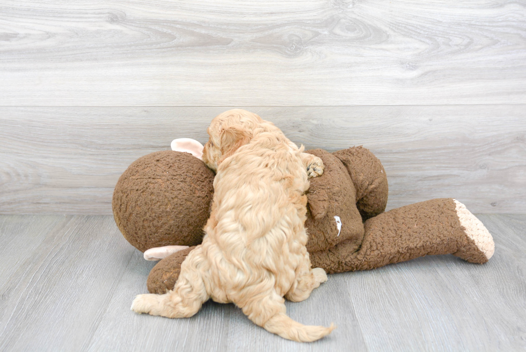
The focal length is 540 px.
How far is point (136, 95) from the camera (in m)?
0.875
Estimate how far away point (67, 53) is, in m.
0.863
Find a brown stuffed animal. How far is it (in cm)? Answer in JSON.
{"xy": [327, 216], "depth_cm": 74.9}
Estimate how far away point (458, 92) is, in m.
0.878
